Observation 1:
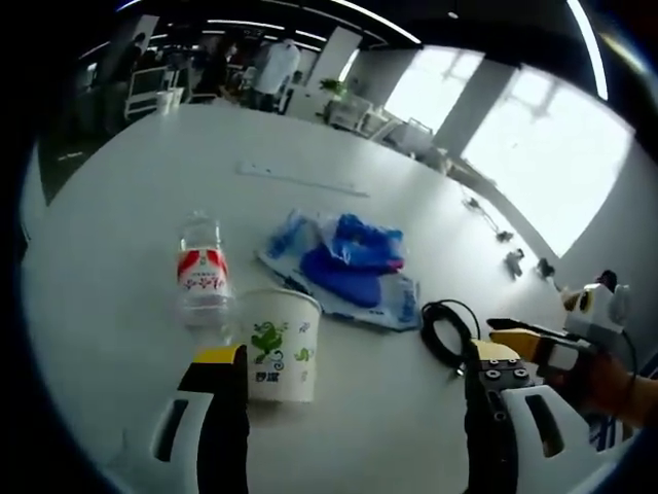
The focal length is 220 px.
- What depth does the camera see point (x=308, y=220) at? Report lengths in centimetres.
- 30.3 cm.
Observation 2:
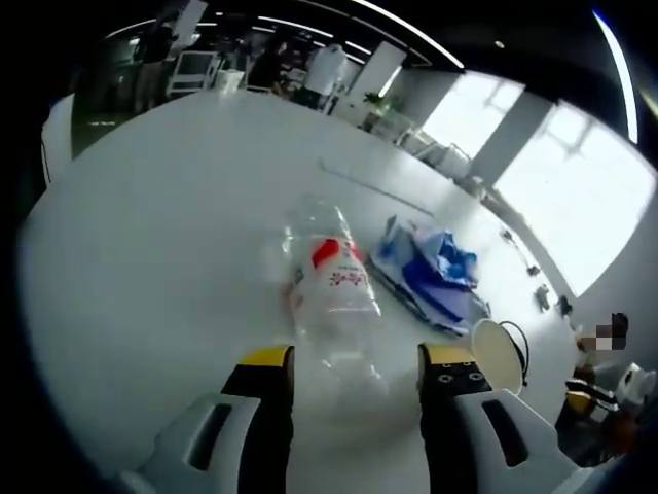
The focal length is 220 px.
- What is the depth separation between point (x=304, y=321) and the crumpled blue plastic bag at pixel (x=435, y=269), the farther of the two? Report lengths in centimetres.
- 12.4 cm.
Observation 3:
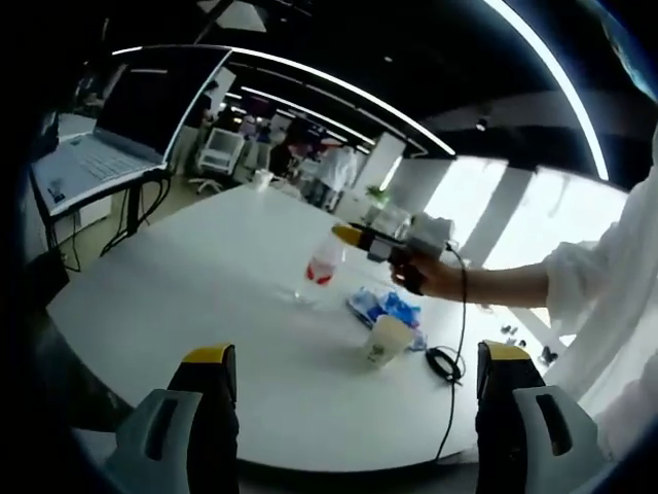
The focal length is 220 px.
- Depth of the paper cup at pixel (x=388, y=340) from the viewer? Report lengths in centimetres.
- 32.1 cm.
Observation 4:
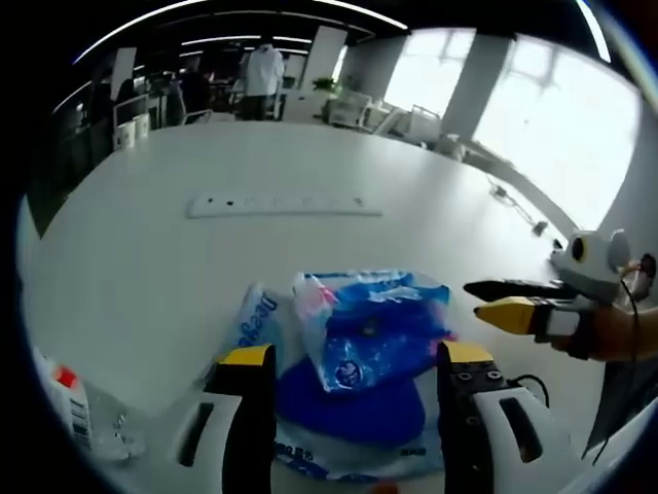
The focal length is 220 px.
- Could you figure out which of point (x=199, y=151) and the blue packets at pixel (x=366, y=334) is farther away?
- Point (x=199, y=151).
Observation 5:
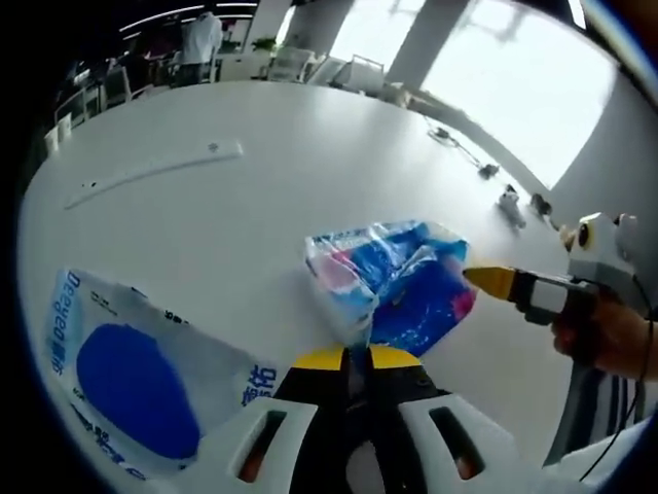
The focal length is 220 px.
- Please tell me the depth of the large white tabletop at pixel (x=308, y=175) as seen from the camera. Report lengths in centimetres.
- 25.3 cm.
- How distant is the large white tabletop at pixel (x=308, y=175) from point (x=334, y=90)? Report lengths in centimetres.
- 75.1 cm.
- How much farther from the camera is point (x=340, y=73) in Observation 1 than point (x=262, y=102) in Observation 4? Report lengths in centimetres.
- 216.9 cm.
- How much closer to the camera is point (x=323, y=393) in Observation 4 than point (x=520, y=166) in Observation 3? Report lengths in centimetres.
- 230.3 cm.
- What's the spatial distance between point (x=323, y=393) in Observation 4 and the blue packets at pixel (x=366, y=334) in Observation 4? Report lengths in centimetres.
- 5.4 cm.
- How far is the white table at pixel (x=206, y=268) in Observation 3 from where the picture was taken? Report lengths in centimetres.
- 34.3 cm.
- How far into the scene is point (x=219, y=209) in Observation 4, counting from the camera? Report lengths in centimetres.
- 25.0 cm.
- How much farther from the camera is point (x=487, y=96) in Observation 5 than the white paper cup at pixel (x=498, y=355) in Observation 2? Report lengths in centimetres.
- 123.1 cm.
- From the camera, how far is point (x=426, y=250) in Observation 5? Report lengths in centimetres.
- 16.8 cm.
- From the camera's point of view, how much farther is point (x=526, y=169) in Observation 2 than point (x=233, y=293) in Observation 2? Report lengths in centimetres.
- 174.4 cm.
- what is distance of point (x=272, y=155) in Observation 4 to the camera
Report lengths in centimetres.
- 41.7 cm.
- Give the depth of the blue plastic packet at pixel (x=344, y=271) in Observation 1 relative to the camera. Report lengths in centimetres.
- 27.7 cm.
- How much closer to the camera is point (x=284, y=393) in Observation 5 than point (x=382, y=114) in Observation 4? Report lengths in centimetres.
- 250.2 cm.
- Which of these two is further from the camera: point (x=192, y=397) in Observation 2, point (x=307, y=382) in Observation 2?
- Point (x=307, y=382) in Observation 2.
